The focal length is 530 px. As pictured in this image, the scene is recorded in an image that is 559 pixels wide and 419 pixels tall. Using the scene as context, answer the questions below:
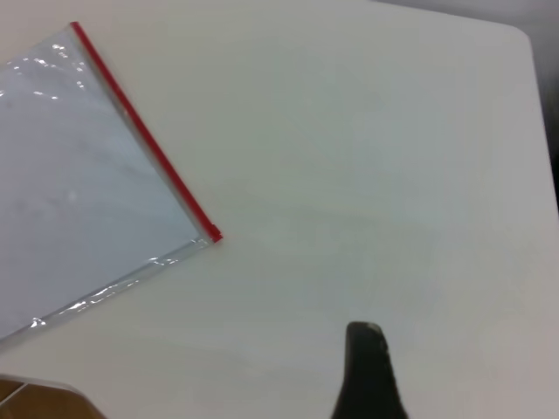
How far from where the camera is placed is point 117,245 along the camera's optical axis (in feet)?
1.681

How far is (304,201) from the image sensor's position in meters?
0.561

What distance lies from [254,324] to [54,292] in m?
0.182

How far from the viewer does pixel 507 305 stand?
20.42 inches

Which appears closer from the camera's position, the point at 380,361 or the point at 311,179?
the point at 380,361

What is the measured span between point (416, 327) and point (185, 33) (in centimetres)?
45.7

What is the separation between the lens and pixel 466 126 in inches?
25.23

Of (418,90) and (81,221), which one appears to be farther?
(418,90)

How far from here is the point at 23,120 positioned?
582 mm

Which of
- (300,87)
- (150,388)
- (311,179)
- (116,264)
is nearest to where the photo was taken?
(150,388)

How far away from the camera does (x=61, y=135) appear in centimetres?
57.6

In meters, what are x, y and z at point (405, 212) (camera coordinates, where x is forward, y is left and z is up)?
(0.566, -0.139, 0.002)

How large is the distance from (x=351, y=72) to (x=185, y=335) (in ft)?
1.288

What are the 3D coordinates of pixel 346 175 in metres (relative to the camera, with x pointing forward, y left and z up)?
(0.585, -0.079, 0.043)

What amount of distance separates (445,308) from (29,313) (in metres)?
0.381

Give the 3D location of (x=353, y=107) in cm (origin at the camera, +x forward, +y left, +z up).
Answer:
(64.0, -9.4, 12.8)

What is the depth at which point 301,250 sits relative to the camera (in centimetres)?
52.9

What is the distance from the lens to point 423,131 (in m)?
0.630

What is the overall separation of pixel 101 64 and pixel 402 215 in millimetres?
391

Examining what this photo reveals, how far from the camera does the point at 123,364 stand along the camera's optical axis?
1.490 feet

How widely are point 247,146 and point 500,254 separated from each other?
11.44 inches

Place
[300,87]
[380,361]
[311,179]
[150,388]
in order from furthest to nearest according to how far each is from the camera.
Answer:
[300,87] > [311,179] > [150,388] > [380,361]
